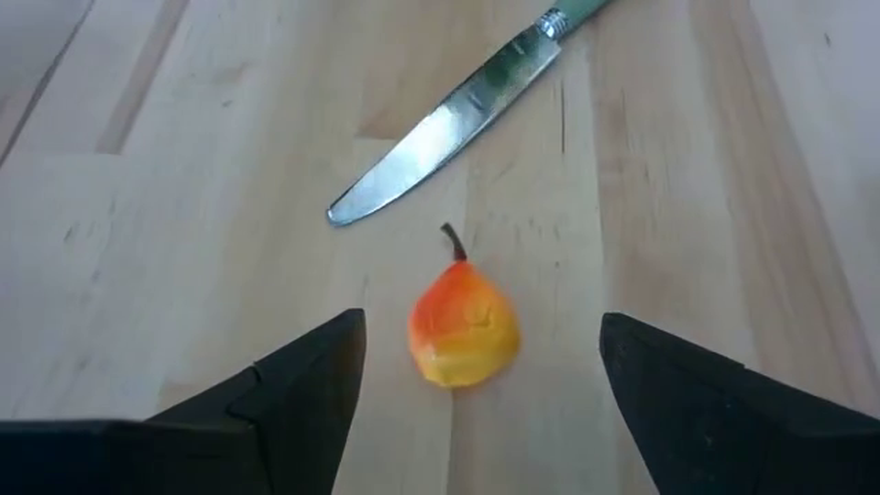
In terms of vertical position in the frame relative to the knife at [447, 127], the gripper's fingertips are further down.
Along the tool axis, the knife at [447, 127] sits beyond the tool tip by 7.5 cm.
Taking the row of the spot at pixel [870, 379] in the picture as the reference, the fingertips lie above it.
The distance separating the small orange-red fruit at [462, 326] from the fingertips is 0.6 cm.
